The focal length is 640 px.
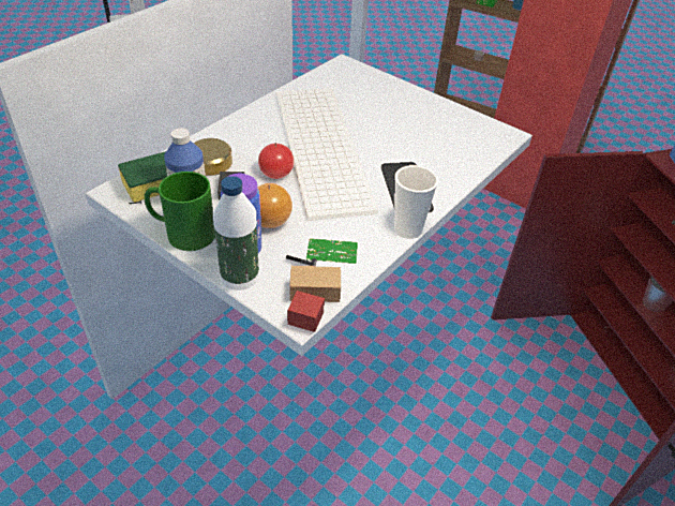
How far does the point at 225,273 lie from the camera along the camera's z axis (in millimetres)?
999

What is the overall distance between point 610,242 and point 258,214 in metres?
1.302

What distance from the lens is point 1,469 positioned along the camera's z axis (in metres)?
1.668

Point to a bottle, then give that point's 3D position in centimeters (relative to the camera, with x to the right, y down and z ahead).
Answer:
(236, 237), at (-14.9, -2.3, 93.8)

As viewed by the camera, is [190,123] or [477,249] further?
[477,249]

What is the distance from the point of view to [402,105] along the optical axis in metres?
1.443

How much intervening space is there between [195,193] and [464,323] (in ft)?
4.104

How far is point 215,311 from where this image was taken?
2045 mm

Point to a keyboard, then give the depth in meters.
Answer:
[325, 155], 1.261 meters

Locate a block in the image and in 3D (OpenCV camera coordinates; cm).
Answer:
(305,311), at (-4.7, 8.7, 94.8)

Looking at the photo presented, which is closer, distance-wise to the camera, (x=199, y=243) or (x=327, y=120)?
(x=199, y=243)

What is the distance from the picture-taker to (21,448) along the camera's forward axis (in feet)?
5.615

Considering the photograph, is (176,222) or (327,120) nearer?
(176,222)

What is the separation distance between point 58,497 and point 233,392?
0.518m

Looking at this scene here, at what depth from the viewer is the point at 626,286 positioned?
1.877 m

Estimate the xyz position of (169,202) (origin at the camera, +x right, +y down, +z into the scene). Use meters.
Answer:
(-0.265, -0.080, 1.006)

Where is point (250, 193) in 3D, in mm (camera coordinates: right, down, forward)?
(-134, -91, 975)

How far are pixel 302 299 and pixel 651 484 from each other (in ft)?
4.215

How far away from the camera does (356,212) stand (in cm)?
115.2

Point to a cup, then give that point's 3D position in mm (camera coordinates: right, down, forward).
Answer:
[411, 201], at (123, -86, 1053)

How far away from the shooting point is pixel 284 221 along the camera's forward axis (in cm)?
110.5
